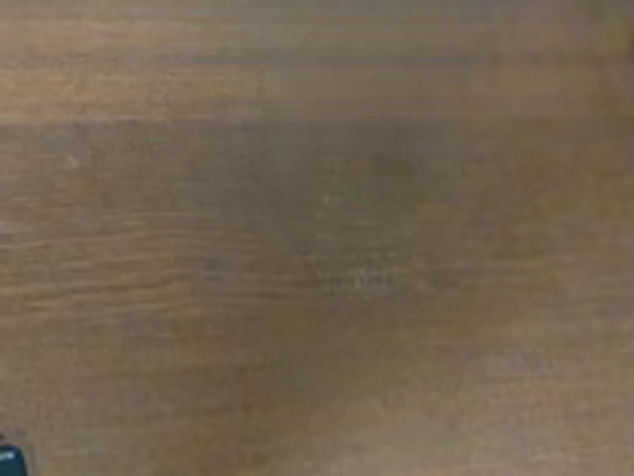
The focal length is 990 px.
Work out how far pixel [453, 292] is from the camera's viewpoint. [millimetres] A rough figure will do.
Looks like 585mm.
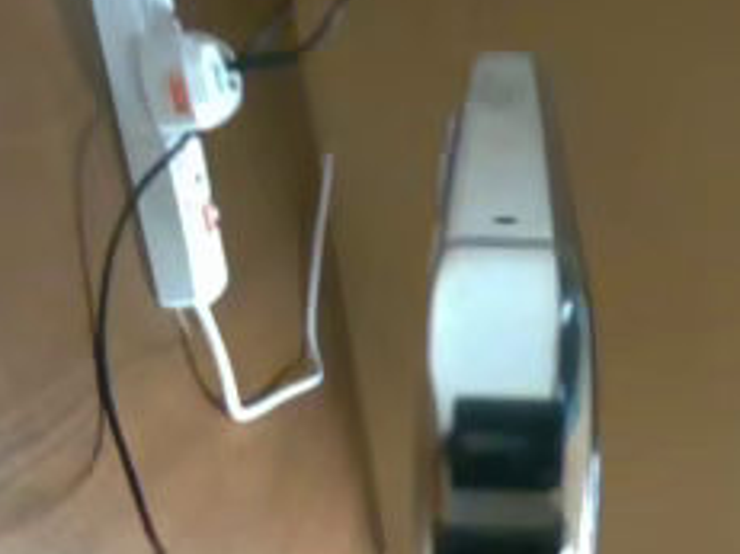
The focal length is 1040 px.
Work out how far pixel [389, 299] is from the camera's viewpoint. [millimetres] A rough figure will do.
Looks like 1019mm.
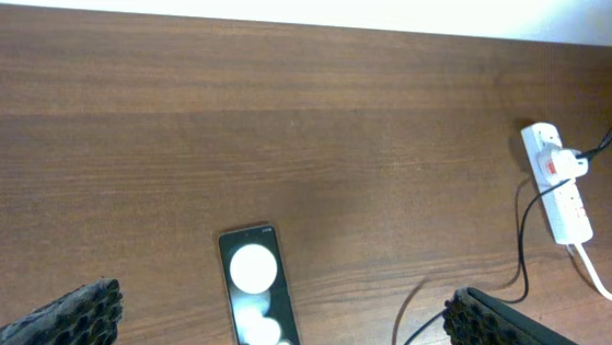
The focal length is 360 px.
Work out how far pixel [138, 340] is from the camera's viewpoint. [millimetres] A rough figure will do.
Looks like 365mm.
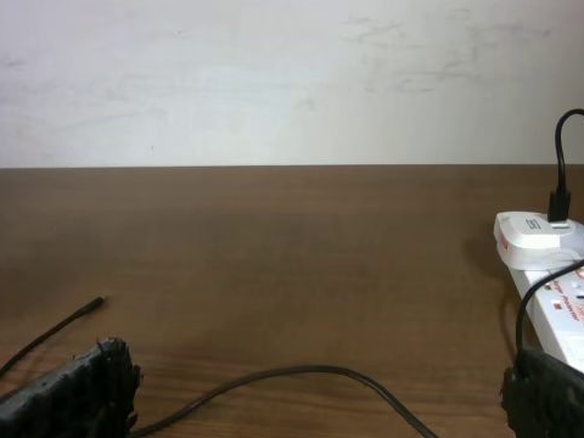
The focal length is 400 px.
Work out how far pixel [396, 305] is from the camera's viewpoint. [millimetres] A rough figure will do.
Looks like 343mm.
